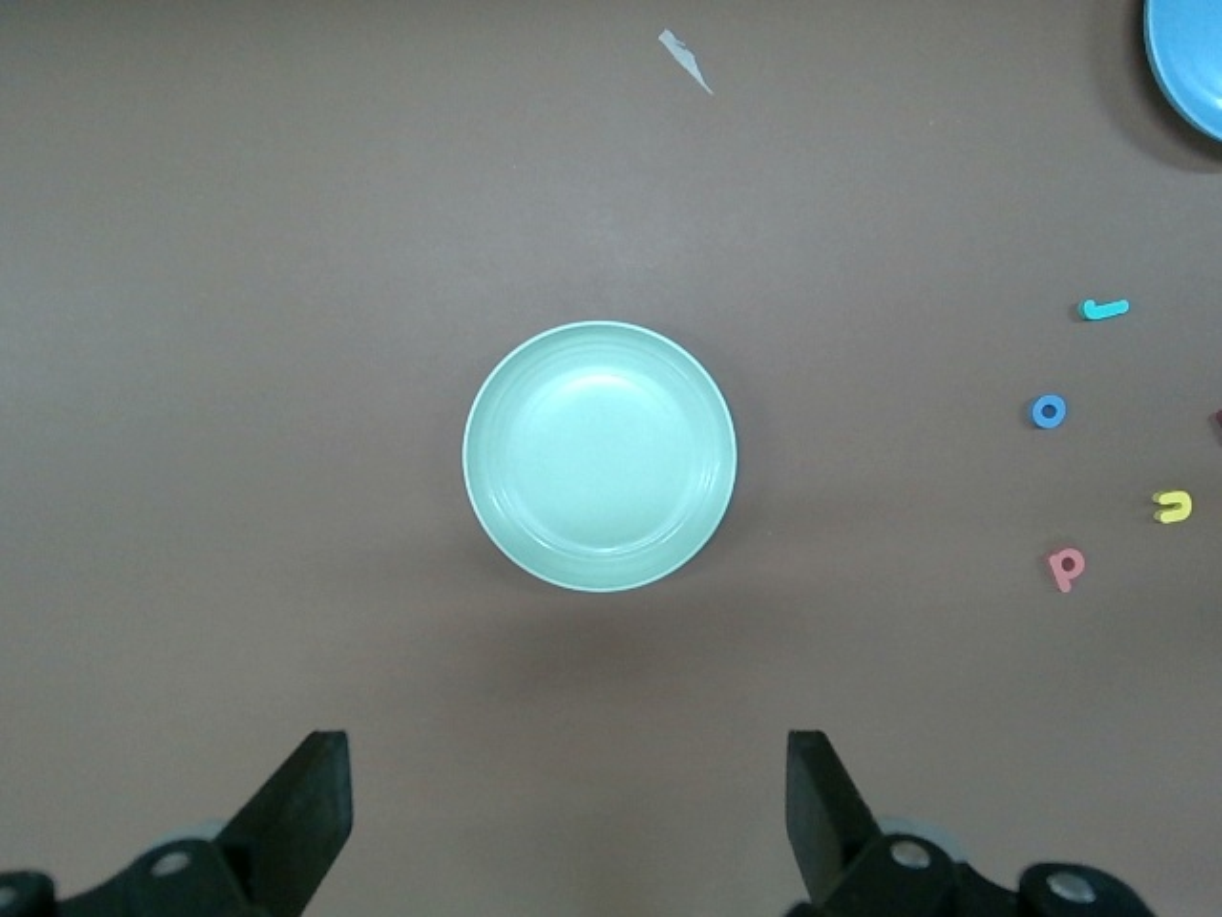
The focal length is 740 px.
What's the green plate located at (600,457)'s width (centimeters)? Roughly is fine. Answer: roughly 20 centimeters
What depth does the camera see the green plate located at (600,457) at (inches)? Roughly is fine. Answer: Approximately 22 inches.
